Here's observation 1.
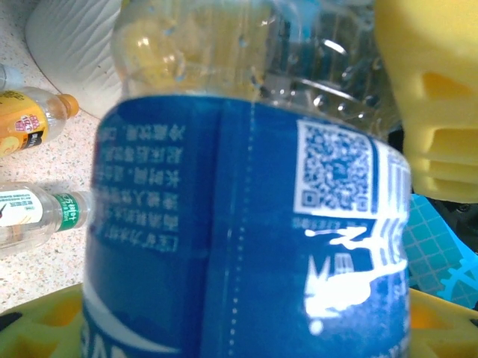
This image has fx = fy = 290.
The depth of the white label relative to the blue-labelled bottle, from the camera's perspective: farther.
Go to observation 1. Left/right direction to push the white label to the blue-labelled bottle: right.
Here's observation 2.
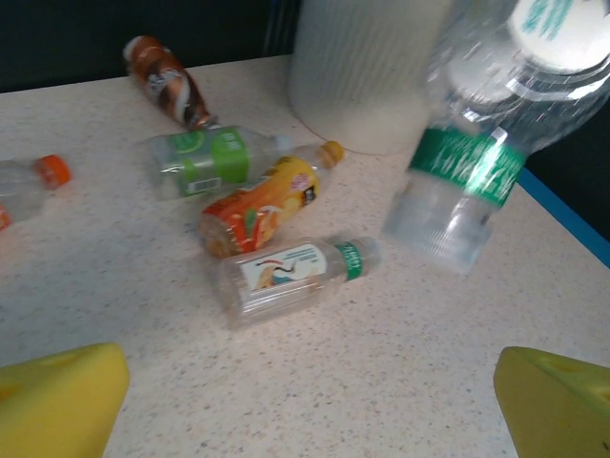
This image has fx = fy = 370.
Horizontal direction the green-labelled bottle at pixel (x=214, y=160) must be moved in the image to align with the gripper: right.
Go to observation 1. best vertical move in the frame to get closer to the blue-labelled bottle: up
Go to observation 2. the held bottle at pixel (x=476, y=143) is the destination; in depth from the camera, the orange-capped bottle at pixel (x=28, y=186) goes closer
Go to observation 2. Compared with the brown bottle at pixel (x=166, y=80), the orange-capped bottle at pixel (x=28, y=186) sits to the left in the photo.
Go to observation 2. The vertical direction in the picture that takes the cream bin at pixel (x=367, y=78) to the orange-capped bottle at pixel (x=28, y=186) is down.
